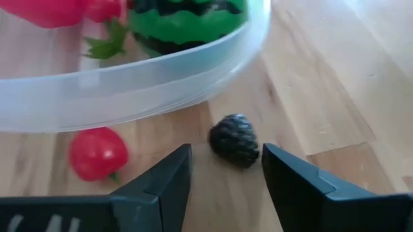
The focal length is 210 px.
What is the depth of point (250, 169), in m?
0.109
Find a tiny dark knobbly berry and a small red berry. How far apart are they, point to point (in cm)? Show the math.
Tiny dark knobbly berry: at (234, 140), depth ≈ 10.3 cm
Small red berry: at (98, 153), depth ≈ 9.2 cm
Gap across the image ≈ 6.2 cm
Depth gap = 10.3 - 9.2 = 1.1 cm
Distance = √(gap across the image² + depth gap²) = √(6.2² + 1.1²) = 6.3 cm
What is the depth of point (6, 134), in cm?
11.6
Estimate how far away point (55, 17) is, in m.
0.129
